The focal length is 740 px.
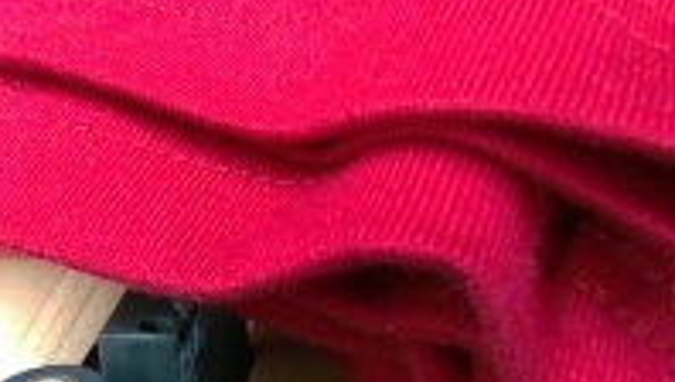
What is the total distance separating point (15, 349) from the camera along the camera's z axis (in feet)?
0.36

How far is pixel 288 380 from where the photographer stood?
0.350 ft

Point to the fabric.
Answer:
(506,199)

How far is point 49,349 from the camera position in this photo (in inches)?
4.31

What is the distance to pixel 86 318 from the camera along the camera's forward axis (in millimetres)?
112
